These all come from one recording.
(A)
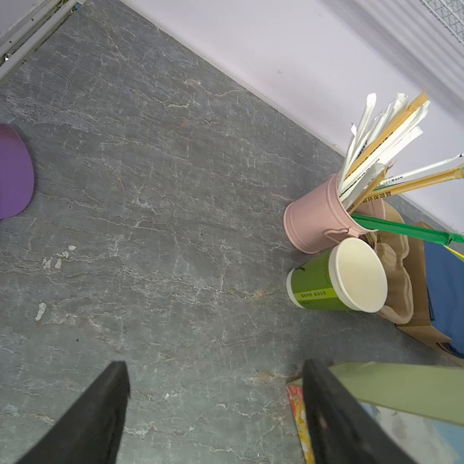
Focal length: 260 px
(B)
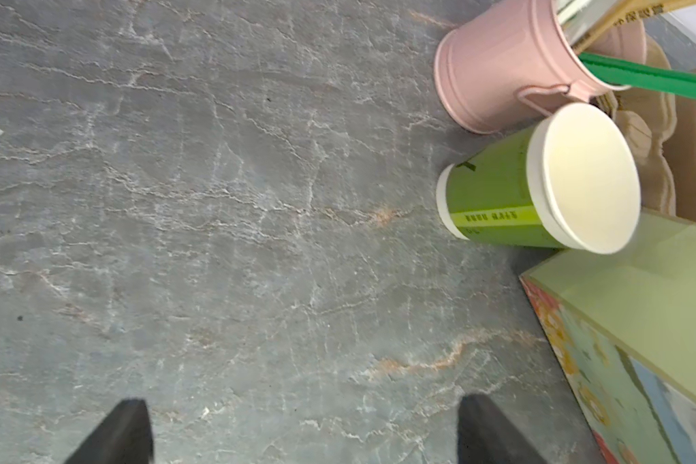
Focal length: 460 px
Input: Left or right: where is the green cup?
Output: right
